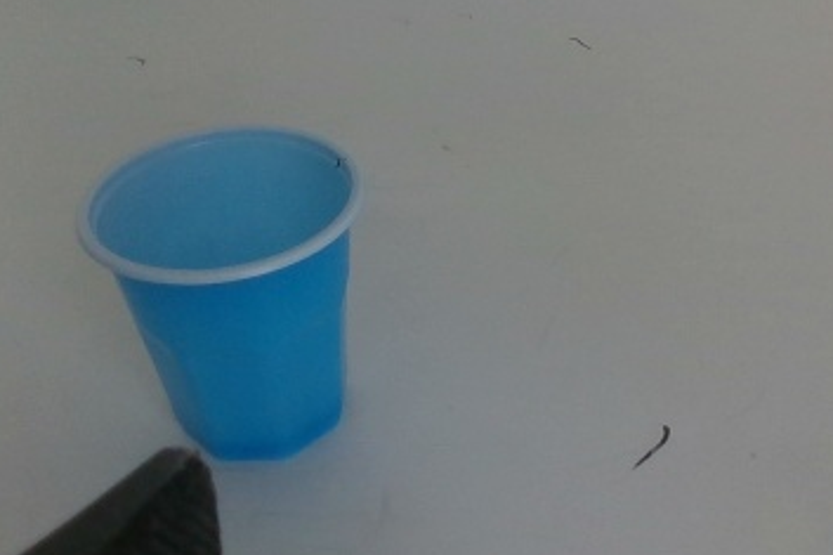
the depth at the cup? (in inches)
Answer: roughly 12.6 inches
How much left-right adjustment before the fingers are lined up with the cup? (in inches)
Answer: left by 3.5 inches
